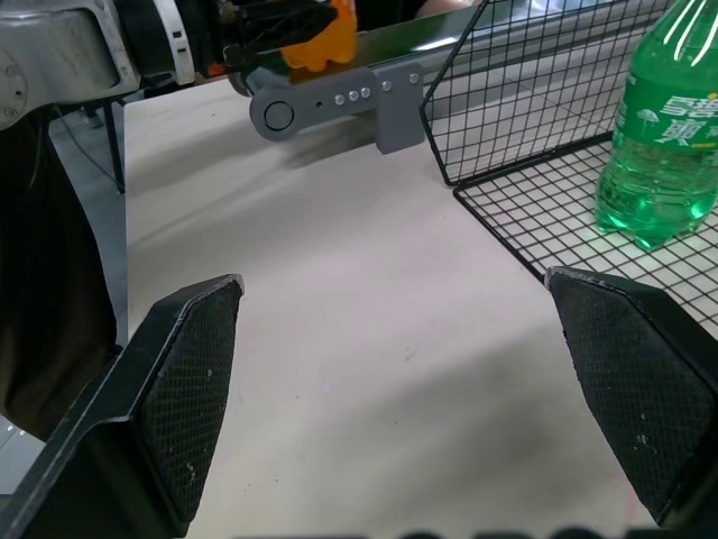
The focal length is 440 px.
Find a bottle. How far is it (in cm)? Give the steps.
Pixel: (656, 191)
Opposite edges: (656, 24), (656, 247)
Size in pixels = 247 - 24 = 223 px
Actual size ≈ 11.9 cm
Depth = focal length · actual size / size in pixels = 440 · 11.9 / 223 = 23.5 cm
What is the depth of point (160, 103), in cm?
53.0
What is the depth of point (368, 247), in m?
0.284
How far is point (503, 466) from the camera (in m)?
0.176
